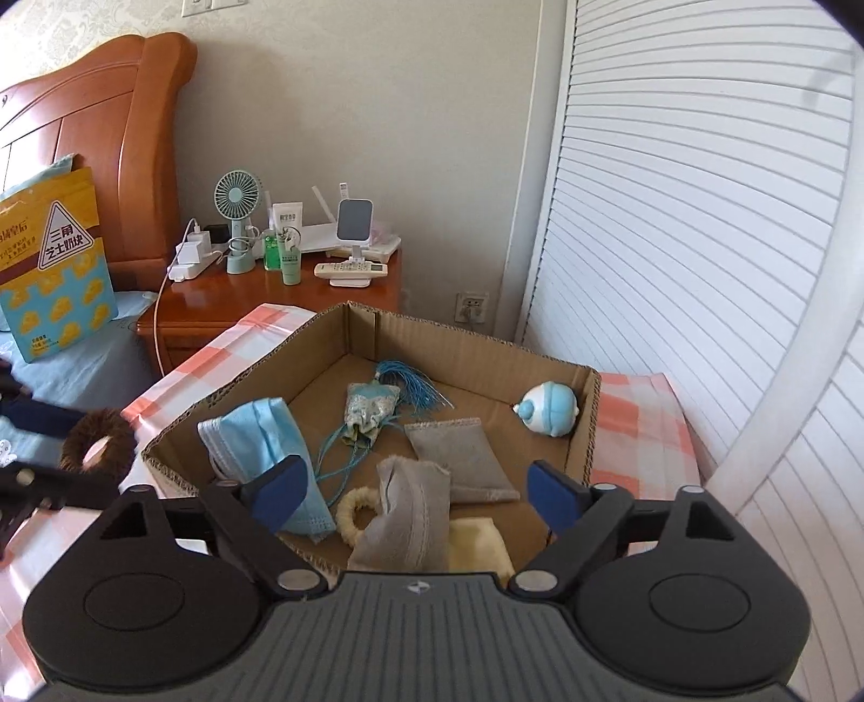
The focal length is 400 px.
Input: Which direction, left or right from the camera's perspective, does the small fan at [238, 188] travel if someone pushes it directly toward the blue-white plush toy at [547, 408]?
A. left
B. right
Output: B
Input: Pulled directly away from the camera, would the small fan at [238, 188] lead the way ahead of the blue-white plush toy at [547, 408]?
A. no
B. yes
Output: B
